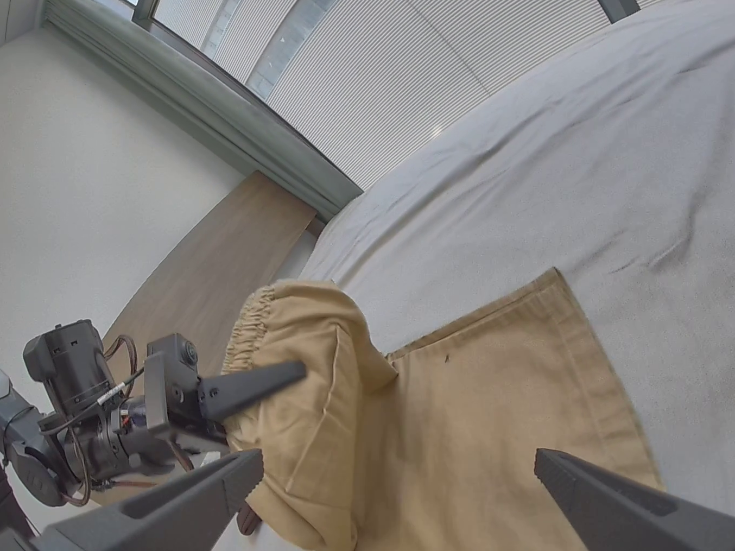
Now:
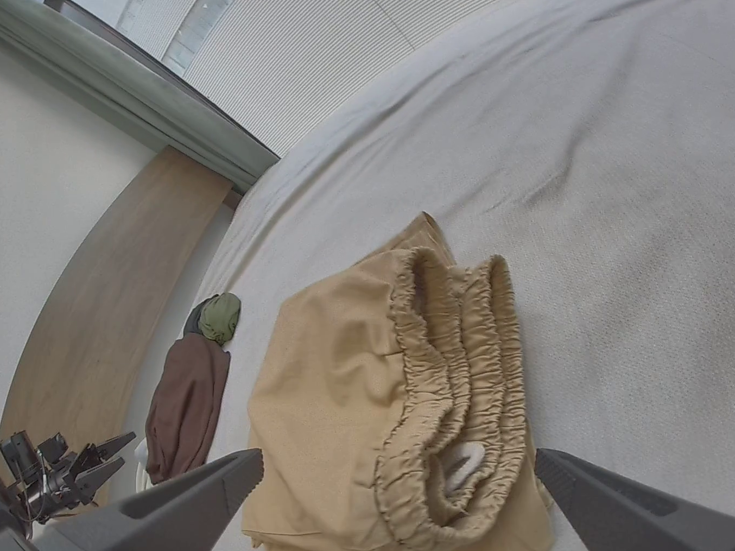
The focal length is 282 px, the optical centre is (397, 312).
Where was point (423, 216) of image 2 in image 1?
[553, 271]
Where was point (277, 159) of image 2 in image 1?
[360, 192]
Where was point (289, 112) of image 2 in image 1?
[374, 147]
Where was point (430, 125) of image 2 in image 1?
[538, 174]
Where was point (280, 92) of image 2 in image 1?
[366, 128]
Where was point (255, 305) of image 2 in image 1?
hidden
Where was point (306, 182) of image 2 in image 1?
[403, 218]
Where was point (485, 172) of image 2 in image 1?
[608, 231]
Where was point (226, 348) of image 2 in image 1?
hidden
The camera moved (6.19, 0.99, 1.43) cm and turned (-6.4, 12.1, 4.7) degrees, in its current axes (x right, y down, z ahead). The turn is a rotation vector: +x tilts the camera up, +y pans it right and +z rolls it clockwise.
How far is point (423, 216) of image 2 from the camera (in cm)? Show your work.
Match in image 1: (553, 271)
Lens distortion: too large to triangulate
Depth by eye ≈ 23.4 cm
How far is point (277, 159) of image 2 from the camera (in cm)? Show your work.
Match in image 1: (360, 192)
Lens distortion: too large to triangulate
Depth by eye ≈ 115.3 cm
